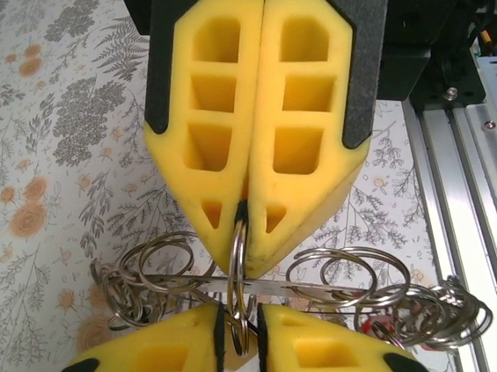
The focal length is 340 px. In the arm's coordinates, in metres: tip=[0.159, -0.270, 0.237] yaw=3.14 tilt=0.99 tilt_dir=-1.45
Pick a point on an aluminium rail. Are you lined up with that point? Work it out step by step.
Aluminium rail: pixel (469, 141)
Where the gripper would land if it went straight down: (292, 367)
Error right in the image ≈ 0.200 m
Error up in the image ≈ 0.202 m
Image right, in the arm's axes = (cos(yaw), sin(yaw)) = (cos(3.14), sin(3.14)) = (-1.000, 0.002)
Image up, in the arm's axes = (-sin(yaw), cos(yaw)) = (-0.002, -1.000)
Move = error right * image right + error up * image up = 0.200 * (-1.000, 0.002) + 0.202 * (-0.002, -1.000) = (-0.200, -0.202) m
Goal = tip + move = (0.159, -0.270) + (-0.200, -0.202) = (-0.041, -0.472) m
Length of the move = sqrt((-0.200)^2 + (-0.202)^2) = 0.284 m
Lined up (within 0.02 m)? 0.284 >= 0.02, so no
